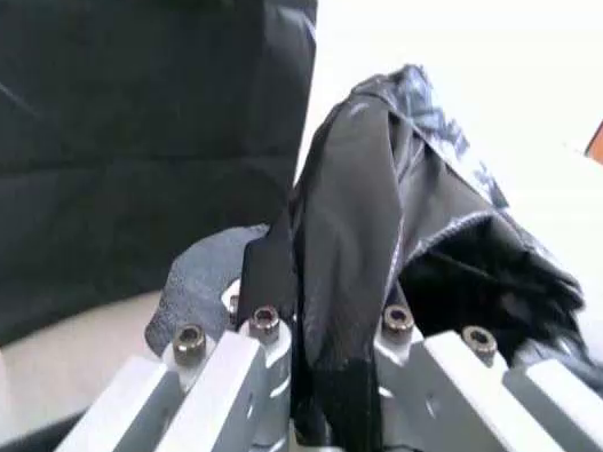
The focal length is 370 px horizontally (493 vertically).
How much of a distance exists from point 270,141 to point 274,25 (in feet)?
0.308

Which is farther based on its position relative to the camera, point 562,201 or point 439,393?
point 562,201

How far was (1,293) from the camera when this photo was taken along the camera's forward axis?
0.950ft

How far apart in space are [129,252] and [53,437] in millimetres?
234

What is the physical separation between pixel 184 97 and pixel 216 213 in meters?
0.111

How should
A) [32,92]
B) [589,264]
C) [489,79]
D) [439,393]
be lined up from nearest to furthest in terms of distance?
[439,393]
[32,92]
[589,264]
[489,79]

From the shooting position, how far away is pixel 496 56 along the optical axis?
0.729 m

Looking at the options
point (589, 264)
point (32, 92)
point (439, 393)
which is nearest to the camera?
point (439, 393)

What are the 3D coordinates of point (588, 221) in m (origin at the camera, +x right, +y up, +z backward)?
(0.416, 0.005, -0.567)

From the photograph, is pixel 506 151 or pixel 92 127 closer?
pixel 92 127

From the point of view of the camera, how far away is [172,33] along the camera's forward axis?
1.001ft

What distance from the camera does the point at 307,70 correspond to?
1.359 ft

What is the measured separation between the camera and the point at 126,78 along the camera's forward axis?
0.293 m

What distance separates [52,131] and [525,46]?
2.819 ft

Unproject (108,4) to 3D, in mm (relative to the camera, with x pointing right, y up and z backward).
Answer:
(-142, 123, -265)

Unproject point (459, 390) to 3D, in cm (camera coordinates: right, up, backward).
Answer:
(2.9, -2.3, -7.0)

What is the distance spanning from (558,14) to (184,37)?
849 millimetres

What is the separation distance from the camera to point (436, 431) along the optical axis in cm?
7.9

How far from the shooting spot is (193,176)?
37.5 cm

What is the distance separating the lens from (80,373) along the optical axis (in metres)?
0.431

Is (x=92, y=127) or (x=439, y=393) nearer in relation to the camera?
(x=439, y=393)

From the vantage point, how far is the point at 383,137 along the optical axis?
0.125 meters

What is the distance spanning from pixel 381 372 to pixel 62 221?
30.9 cm
